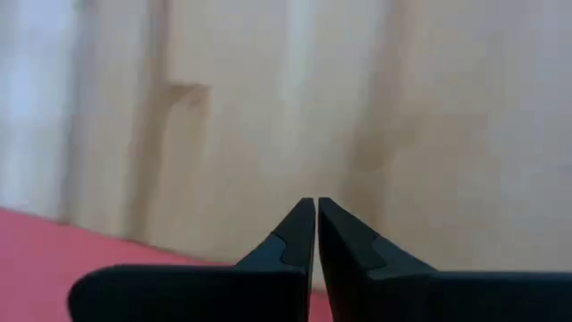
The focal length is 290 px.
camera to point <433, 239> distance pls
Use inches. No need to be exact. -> 4
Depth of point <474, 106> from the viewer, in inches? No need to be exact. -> 4
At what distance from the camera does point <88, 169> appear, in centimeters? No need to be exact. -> 15
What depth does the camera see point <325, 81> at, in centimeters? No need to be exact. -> 12
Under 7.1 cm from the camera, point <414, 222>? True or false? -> false
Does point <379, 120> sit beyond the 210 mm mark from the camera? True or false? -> false
